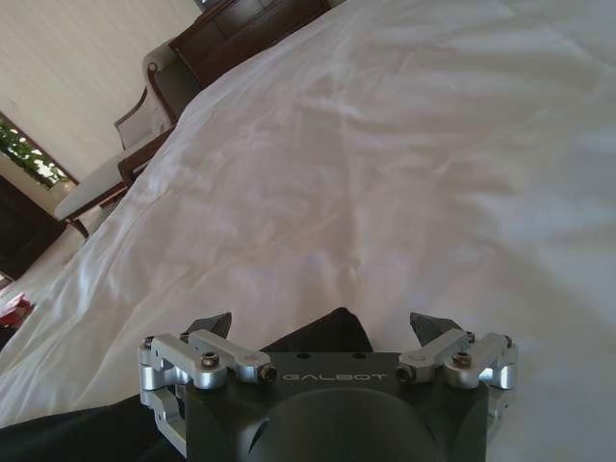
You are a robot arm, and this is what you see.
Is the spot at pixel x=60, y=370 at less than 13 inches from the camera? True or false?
false
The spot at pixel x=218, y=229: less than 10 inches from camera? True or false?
false
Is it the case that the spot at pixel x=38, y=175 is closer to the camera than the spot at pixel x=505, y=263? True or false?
false
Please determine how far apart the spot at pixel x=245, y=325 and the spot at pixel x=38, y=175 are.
234.3 inches
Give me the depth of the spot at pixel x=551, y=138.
10.4 inches or so.
